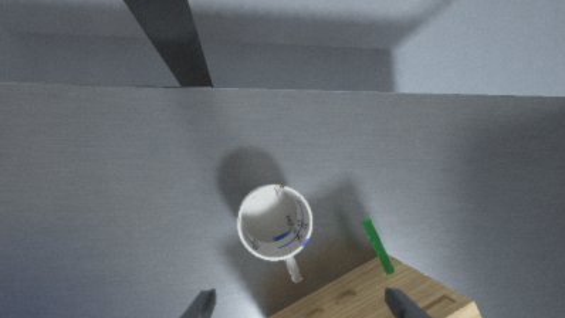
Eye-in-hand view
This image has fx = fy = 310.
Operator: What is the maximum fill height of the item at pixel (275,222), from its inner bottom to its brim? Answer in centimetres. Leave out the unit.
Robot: 6
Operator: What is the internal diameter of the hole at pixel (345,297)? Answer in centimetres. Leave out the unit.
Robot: 3
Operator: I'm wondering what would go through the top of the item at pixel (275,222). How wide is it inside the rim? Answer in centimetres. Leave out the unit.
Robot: 7
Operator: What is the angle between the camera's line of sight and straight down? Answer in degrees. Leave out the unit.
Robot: 8
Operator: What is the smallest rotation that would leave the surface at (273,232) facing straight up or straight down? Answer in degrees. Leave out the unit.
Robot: 1
